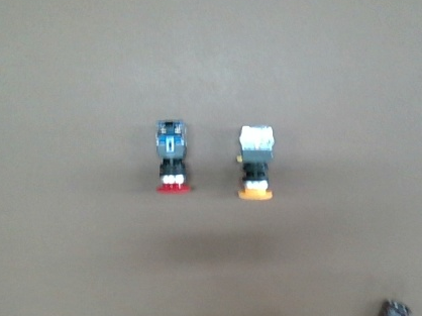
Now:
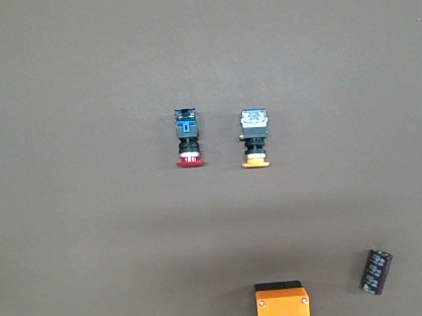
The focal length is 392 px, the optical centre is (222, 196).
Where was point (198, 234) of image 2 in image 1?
[179, 272]
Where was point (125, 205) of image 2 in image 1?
[90, 233]
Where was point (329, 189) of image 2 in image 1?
[342, 227]
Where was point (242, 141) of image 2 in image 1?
[240, 164]
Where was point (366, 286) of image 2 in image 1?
out of view
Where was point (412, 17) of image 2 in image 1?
out of view
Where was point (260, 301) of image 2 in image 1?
out of view
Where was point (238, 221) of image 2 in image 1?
[229, 259]
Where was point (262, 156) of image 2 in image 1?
[265, 187]
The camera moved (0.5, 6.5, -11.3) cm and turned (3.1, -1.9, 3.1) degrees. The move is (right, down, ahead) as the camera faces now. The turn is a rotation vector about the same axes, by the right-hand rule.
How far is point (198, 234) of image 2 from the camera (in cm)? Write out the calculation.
Match in image 1: (179, 272)
Lens distortion: small
With the camera's turn undone = (179, 272) rotated by (-3.1, 1.9, -3.1) degrees = (196, 296)
Shift in y = 296 - 234 = 62 px
Pixels from centre = 296 - 196 = 100 px
Depth = (focal length * move down - pixels from centre * move ahead) / shift = (392 * 6.5 - 100 * (-11.3)) / 62 = (2548 - (-1130)) / 62 = 3678 / 62 = 59.3 cm
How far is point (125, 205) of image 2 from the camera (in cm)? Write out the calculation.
Match in image 1: (90, 233)
Lens distortion: small
With the camera's turn undone = (90, 233) rotated by (-3.1, 1.9, -3.1) degrees = (106, 261)
Shift in y = 261 - 205 = 56 px
Pixels from centre = 261 - 196 = 65 px
Depth = (focal length * move down - pixels from centre * move ahead) / shift = (392 * 6.5 - 65 * (-11.3)) / 56 = (2548 - (-734.5)) / 56 = 3282.5 / 56 = 58.6 cm
